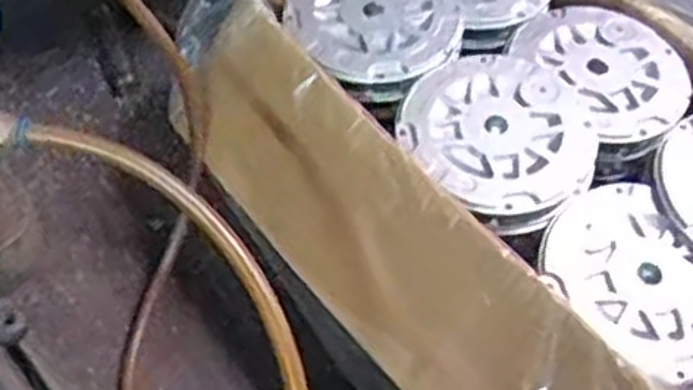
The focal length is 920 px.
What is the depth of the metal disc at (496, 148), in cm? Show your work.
Endpoints: (395, 137), (598, 137)
Actual span ≈ 14.5 cm
Span in pixels = 598 − 395 = 203 px
Depth = focal length × actual span ÷ span in pixels = 920 × 14.5 ÷ 203 = 65.7 cm
